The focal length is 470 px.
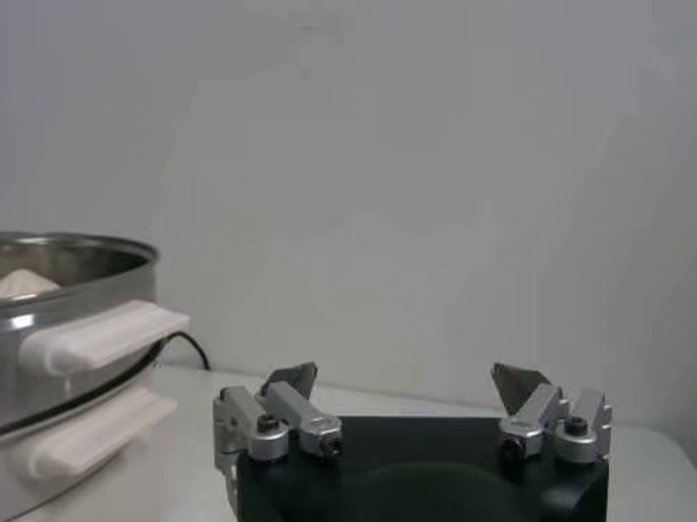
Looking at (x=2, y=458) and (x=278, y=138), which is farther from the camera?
(x=278, y=138)

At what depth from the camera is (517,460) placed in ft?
0.457

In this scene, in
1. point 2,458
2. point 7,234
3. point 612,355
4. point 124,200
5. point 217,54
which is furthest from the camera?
point 124,200

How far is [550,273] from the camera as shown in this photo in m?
0.540

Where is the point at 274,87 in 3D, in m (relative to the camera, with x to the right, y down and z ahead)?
(-0.092, -0.218, 0.592)

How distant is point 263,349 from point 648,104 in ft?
1.849

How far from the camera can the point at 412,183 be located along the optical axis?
564mm

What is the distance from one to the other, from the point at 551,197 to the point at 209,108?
0.447 meters

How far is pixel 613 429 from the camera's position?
0.546 metres

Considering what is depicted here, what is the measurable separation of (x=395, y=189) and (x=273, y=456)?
1.513 feet

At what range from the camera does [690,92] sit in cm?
46.5

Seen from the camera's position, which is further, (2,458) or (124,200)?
(124,200)

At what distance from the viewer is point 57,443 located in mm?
269

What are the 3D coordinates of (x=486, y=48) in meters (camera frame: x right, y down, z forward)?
(0.156, -0.239, 0.512)

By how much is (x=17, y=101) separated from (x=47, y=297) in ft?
1.971

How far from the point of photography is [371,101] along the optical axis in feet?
1.837

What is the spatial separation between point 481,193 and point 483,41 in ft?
0.556

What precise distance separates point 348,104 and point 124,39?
327mm

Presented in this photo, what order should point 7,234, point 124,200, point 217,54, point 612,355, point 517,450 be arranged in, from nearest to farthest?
point 517,450
point 7,234
point 612,355
point 217,54
point 124,200

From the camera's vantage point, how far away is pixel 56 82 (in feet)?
2.256

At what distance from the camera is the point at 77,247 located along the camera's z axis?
1.493ft

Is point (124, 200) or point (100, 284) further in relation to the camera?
point (124, 200)

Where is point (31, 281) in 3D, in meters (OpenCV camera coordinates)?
(-0.261, 0.017, 0.403)
